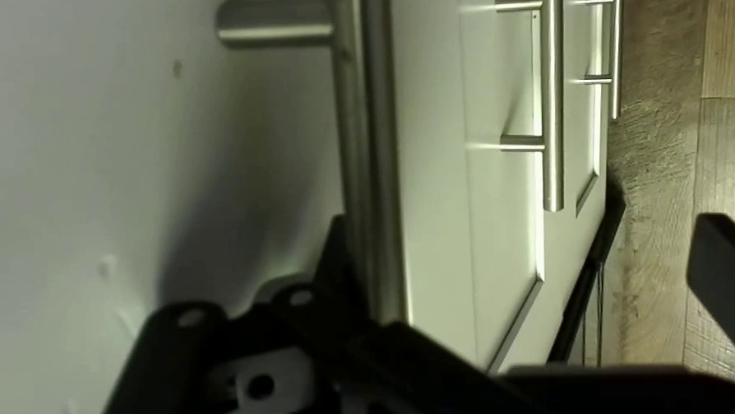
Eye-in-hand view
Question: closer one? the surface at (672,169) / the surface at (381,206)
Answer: surface at (381,206)

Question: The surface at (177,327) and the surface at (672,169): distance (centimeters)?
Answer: 83.3

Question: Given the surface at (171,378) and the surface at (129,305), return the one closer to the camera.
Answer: surface at (171,378)

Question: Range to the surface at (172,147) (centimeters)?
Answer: 12.1

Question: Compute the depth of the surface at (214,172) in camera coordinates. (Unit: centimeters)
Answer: 13.2

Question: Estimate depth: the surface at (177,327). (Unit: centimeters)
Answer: 10.8

